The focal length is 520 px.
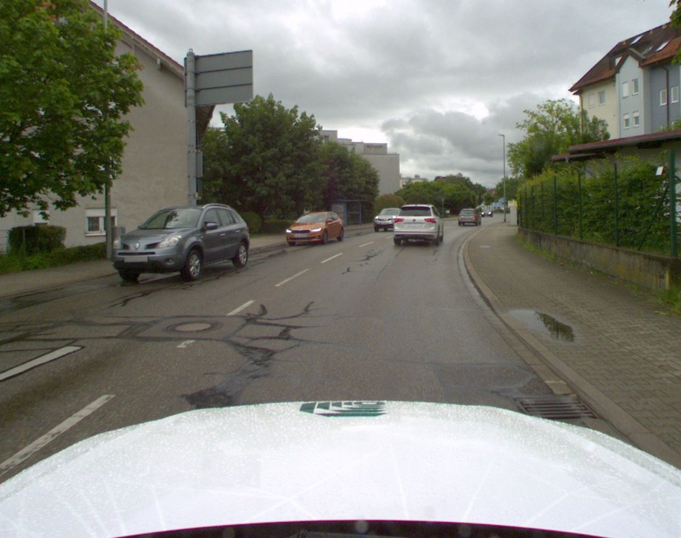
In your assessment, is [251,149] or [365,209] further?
[365,209]

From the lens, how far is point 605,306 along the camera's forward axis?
305 inches

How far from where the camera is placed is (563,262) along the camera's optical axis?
499 inches

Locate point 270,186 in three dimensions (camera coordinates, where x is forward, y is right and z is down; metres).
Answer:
(31.23, -4.32, -4.99)

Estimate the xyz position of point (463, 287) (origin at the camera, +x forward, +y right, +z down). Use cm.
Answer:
(1013, 236, 32)

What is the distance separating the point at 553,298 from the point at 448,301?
5.42 ft

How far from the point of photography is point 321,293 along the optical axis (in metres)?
9.40

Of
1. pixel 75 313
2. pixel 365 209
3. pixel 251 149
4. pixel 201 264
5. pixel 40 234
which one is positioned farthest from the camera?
pixel 365 209

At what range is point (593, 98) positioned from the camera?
50.5 m

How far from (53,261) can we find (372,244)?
11.6 m

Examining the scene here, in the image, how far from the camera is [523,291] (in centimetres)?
932

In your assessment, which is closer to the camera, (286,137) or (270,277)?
(270,277)

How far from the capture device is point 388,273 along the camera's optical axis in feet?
40.7

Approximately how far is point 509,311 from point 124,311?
18.8 ft

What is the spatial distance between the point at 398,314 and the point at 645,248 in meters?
4.92

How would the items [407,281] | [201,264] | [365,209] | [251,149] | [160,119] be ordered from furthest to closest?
[365,209] → [251,149] → [160,119] → [201,264] → [407,281]

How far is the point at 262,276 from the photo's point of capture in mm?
11809

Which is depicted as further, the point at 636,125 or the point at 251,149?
the point at 636,125

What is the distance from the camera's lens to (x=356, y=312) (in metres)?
7.68

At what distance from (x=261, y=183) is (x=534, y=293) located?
2454 centimetres

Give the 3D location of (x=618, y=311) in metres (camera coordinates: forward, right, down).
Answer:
(7.37, 3.84, 0.55)

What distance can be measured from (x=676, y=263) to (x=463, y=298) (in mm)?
3180

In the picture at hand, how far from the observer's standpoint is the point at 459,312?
7.87 metres
